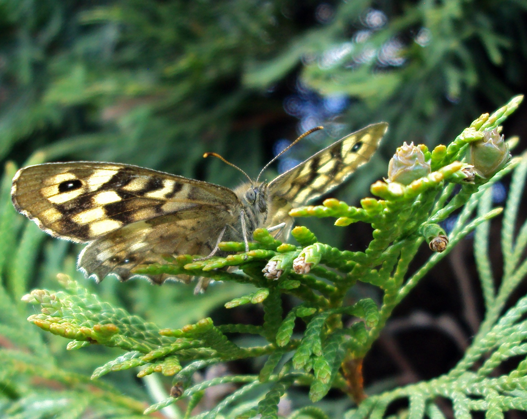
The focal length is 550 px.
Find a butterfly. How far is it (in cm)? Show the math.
Position in the image: (171, 204)
Edge pixels: (16, 209), (372, 154)
Size in the image = sqrt((372 - 16)^2 + (209 - 154)^2) = 360 px
Physical size ≈ 3.7 cm
Depth = focal length * physical size / size in the image = 550 * 3.7 / 360 = 5.7 cm
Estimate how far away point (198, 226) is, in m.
0.06
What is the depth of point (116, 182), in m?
0.06
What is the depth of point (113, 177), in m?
0.06
